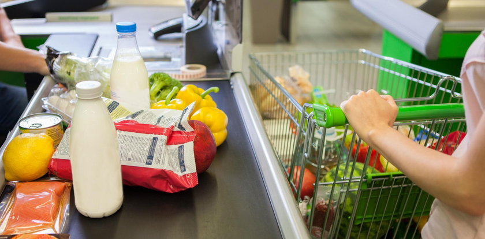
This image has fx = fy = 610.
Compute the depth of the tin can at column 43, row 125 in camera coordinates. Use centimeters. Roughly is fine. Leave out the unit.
116

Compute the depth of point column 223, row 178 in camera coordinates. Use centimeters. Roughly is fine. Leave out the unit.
115

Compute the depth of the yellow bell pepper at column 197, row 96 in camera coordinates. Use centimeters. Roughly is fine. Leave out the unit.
131

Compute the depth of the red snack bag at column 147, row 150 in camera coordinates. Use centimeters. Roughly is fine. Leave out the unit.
105

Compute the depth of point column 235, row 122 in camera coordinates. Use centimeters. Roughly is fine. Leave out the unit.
140

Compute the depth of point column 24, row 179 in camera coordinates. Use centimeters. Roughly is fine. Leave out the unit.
108

